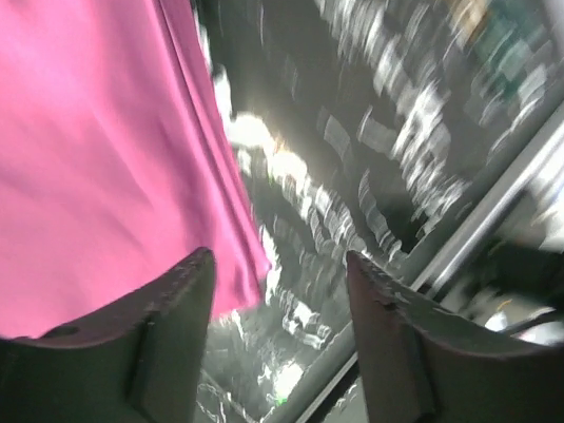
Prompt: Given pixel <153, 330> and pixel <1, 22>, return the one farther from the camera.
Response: Pixel <1, 22>.

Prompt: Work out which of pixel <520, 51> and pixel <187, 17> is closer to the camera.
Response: Pixel <187, 17>.

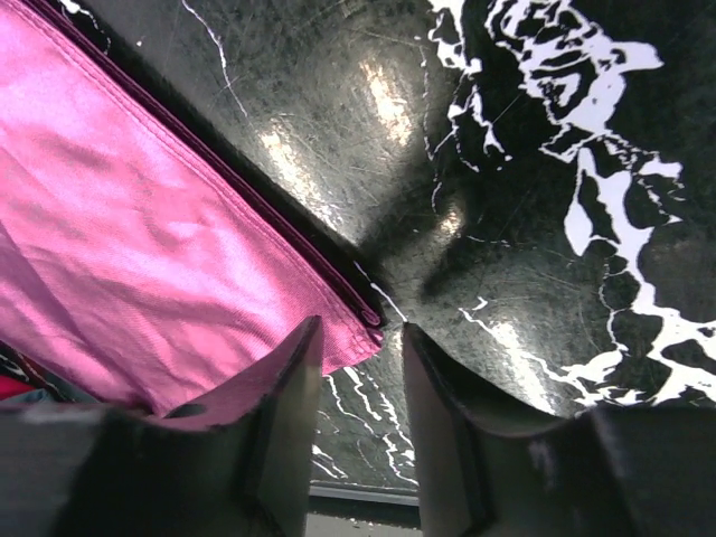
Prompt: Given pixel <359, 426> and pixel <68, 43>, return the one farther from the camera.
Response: Pixel <359, 426>.

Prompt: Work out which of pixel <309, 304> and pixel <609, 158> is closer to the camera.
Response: Pixel <609, 158>.

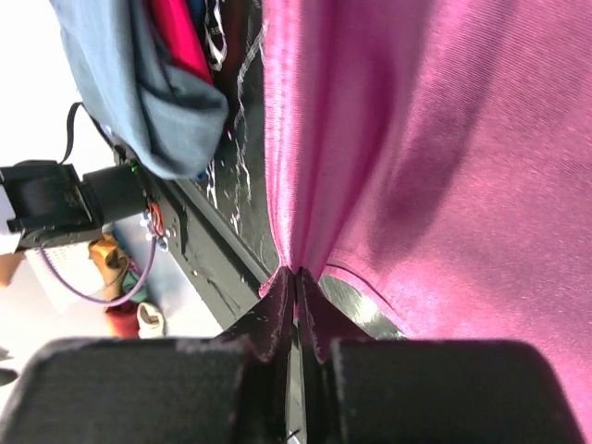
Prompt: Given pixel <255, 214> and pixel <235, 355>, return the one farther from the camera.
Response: Pixel <255, 214>.

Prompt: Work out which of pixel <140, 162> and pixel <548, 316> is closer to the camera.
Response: Pixel <548, 316>.

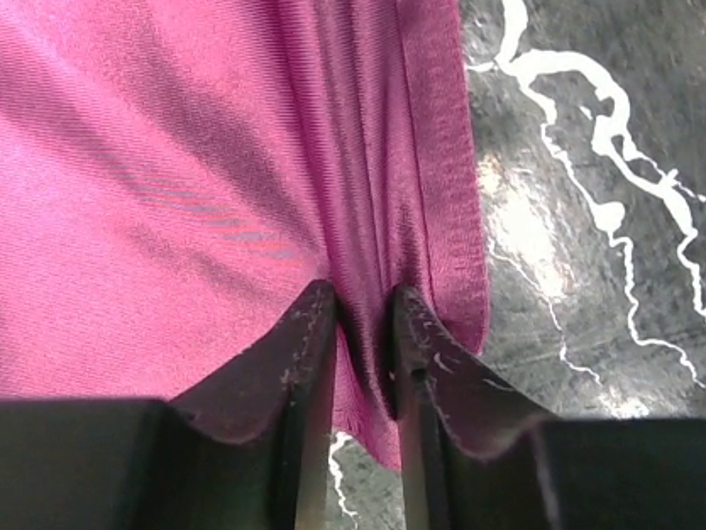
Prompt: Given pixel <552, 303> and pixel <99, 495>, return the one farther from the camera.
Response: Pixel <552, 303>.

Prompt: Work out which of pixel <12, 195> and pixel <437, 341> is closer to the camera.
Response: Pixel <437, 341>.

